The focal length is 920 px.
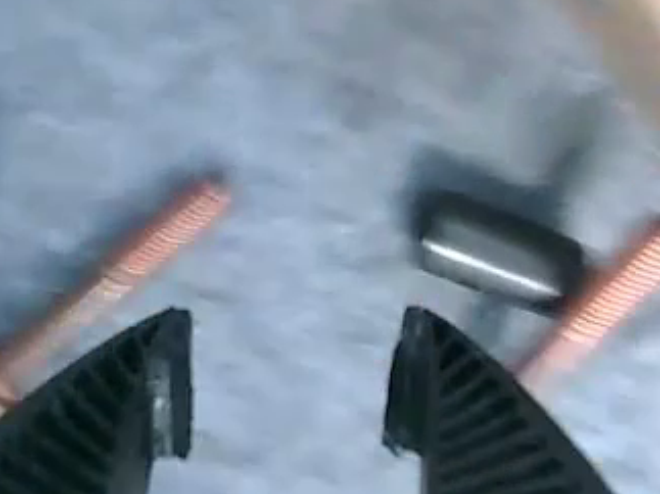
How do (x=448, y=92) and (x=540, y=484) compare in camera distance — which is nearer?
(x=540, y=484)

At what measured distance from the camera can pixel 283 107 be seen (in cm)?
19.3

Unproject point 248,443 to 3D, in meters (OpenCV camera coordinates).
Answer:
(-0.019, 0.045, 0.215)

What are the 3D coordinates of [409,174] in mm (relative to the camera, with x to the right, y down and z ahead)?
(17, -16, 199)

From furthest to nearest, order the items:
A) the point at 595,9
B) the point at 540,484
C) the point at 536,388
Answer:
the point at 536,388
the point at 595,9
the point at 540,484

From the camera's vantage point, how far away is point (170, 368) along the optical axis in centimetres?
11.9

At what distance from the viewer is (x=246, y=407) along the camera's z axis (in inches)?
8.34

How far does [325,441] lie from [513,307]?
0.172ft

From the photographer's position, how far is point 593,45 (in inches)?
7.59

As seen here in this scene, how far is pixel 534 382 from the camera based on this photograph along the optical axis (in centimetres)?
21.2

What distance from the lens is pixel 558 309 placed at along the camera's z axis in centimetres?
20.1

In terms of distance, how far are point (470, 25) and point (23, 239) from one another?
10.6 cm

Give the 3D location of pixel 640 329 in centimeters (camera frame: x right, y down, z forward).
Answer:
(6.8, 1.8, 21.2)

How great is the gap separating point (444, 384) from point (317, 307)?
0.311ft

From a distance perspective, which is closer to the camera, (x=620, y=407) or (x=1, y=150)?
(x=1, y=150)

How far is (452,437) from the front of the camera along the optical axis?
10.3 centimetres

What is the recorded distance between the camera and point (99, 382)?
0.365ft

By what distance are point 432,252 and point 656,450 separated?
72 millimetres

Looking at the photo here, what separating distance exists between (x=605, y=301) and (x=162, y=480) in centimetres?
10.6

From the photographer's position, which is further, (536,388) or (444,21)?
(536,388)

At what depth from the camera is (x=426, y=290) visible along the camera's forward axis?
207 millimetres

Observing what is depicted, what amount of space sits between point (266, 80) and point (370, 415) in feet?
0.262

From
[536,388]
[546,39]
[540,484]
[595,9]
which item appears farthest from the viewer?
[536,388]
